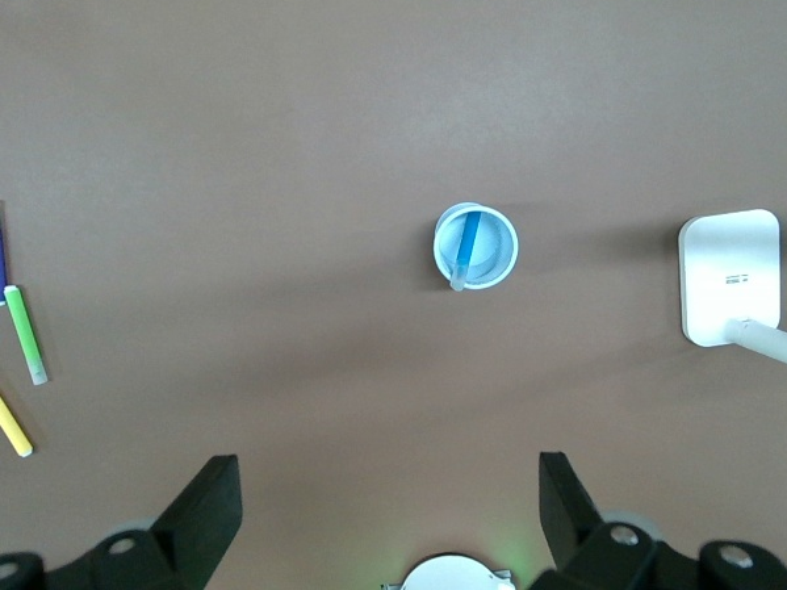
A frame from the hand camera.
Q: For alignment with the blue marker near (x=471, y=225), how much vertical motion in the tool frame does the gripper need (centimetres)?
A: Offset is 6.9 centimetres up.
Q: What left-right shift would put the TCP in line with the blue marker near (x=471, y=225) (centimetres)?
A: Should be 6.9 centimetres right.
Q: how far forward must the claw go to be level with the blue marker near (x=471, y=225)
I need it in centimetres.
A: Still 42.6 centimetres.
